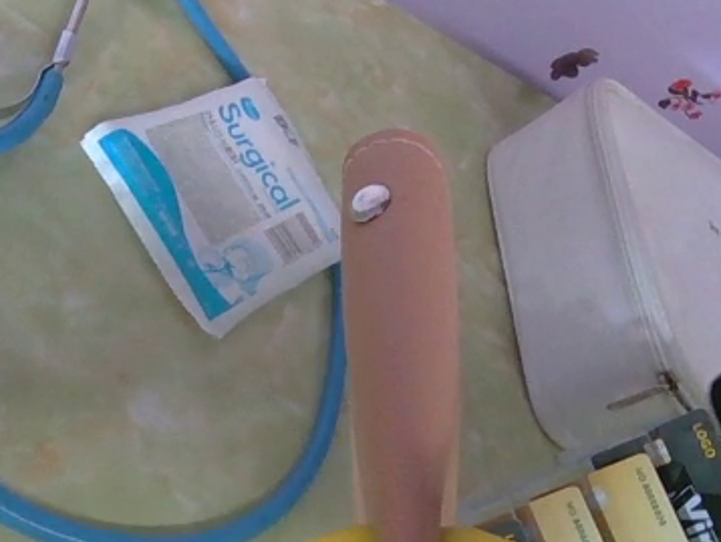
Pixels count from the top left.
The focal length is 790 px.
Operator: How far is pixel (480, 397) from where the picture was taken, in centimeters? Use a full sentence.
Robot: Measured from the camera, pixel (480, 397) is 42.0 centimeters away.
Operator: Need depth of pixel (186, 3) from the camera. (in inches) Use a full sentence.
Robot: The z-distance from the camera to pixel (186, 3) is 15.4 inches.
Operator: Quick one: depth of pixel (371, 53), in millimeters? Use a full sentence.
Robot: From the viewpoint of this photo, pixel (371, 53) is 493 millimeters away.
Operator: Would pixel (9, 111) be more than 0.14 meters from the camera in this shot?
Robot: yes
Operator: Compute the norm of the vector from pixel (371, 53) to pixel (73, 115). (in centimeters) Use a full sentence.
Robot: From pixel (371, 53) to pixel (73, 115) it is 22.0 centimeters.
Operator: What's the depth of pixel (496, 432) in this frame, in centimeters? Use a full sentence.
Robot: Pixel (496, 432) lies at roughly 41.7 centimeters from the camera.
